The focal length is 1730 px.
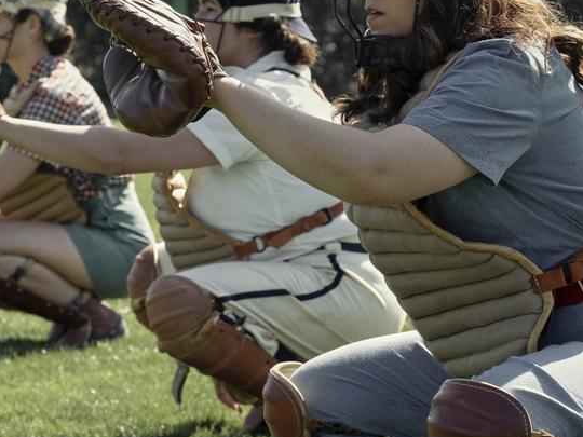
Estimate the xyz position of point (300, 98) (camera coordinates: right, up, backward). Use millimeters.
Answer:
(31, 400, -5778)

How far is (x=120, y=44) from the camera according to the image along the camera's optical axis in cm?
398

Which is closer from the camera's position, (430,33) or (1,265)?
(430,33)

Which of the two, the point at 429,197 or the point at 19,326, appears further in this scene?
the point at 19,326

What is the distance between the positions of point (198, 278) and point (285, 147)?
2.34 m

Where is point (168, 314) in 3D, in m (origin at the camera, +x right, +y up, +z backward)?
(-0.40, -0.31, -5.63)

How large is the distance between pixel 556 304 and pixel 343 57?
2323 centimetres

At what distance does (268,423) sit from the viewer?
13.3 ft

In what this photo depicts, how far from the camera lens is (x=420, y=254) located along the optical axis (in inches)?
150

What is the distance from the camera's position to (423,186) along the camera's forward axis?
11.4 feet

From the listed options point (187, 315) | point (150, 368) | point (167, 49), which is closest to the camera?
point (167, 49)

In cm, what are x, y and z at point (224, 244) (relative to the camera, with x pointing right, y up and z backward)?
(-23, -9, -597)

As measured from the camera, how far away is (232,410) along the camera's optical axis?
633cm

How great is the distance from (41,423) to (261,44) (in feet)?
5.16

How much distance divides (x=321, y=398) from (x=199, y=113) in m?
0.82

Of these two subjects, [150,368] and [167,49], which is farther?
[150,368]

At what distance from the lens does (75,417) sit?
6.33m

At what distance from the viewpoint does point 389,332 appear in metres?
5.93

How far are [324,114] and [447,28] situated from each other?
6.89ft

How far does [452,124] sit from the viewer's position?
3.50 metres

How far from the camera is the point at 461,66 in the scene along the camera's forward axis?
359 cm

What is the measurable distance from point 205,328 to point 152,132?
2073 millimetres

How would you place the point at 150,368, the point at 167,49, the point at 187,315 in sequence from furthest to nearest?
the point at 150,368, the point at 187,315, the point at 167,49
